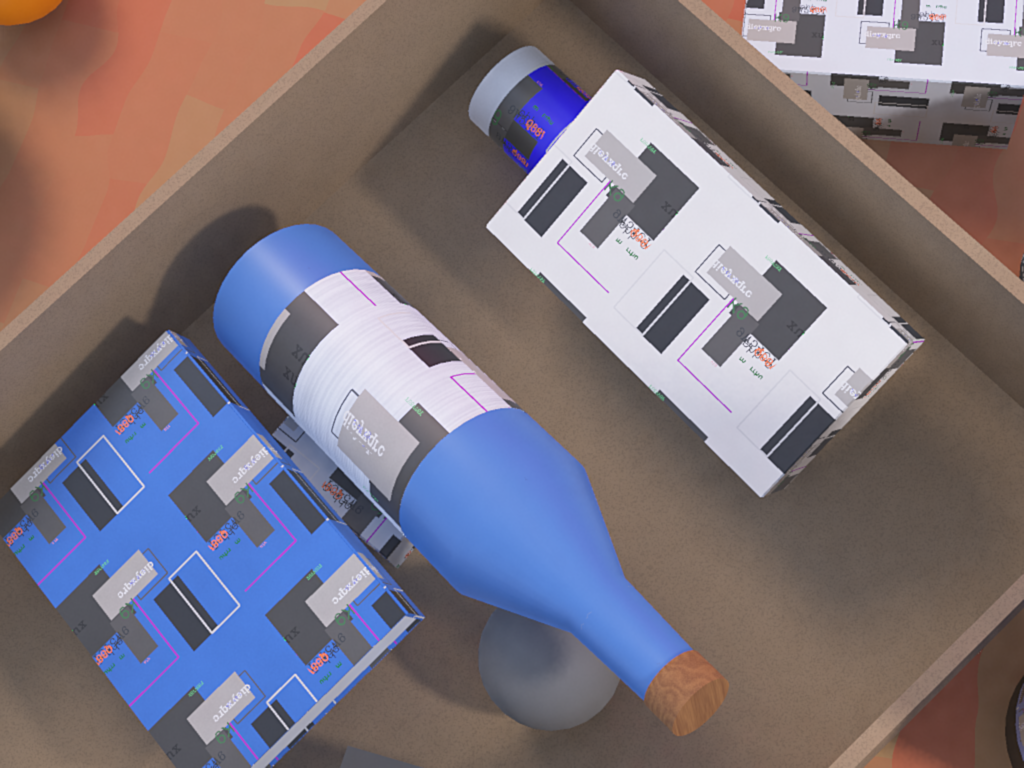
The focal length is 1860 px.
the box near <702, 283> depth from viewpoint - 0.84 m
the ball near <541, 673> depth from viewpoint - 0.82 m
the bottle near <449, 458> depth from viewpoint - 0.78 m
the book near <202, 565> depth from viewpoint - 0.85 m
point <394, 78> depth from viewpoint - 0.93 m
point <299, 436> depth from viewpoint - 0.91 m
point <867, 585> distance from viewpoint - 0.88 m
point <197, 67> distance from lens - 1.00 m
